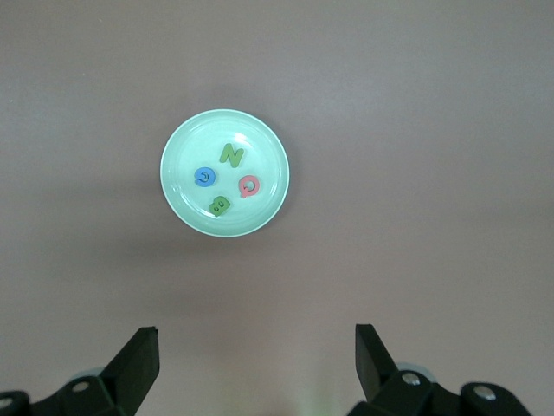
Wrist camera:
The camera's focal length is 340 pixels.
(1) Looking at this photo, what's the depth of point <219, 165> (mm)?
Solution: 534
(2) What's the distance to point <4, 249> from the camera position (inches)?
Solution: 21.8
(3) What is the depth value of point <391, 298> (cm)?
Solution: 59.9
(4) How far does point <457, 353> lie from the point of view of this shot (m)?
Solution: 0.629
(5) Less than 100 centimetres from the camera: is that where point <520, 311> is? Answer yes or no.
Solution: yes
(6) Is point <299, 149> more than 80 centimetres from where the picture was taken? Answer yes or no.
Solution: no
